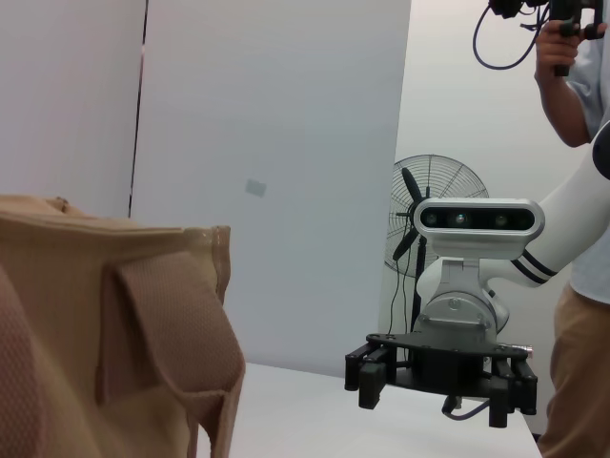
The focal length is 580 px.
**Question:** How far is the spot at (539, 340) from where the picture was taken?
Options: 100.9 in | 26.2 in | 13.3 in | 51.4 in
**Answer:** 100.9 in

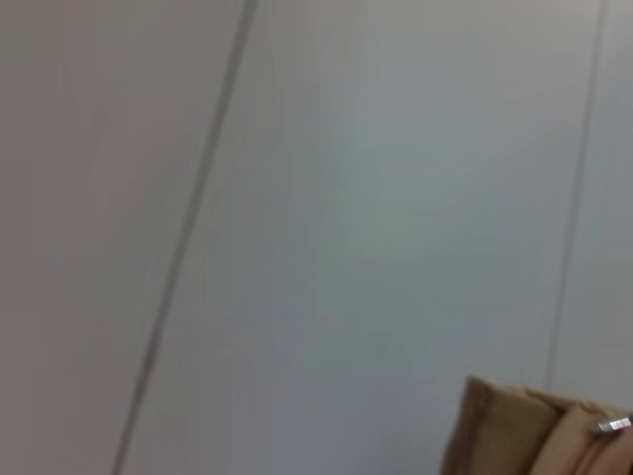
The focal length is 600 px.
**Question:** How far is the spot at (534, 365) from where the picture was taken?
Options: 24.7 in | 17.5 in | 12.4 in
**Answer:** 24.7 in

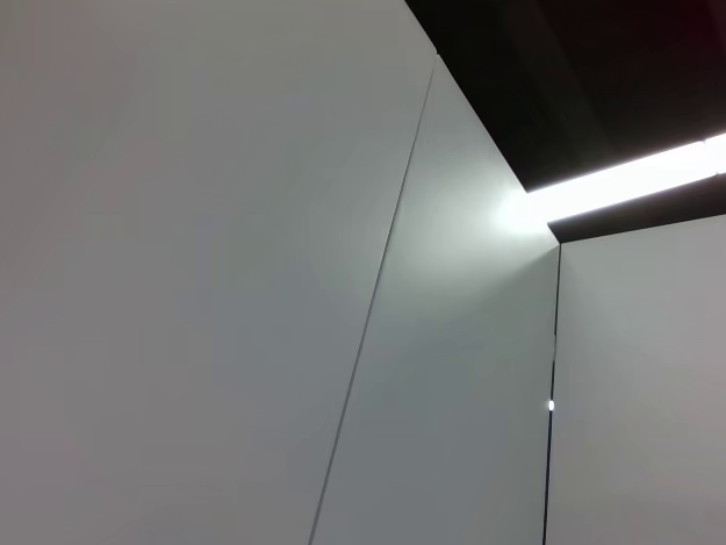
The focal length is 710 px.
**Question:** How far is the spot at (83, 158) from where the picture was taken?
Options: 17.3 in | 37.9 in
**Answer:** 17.3 in

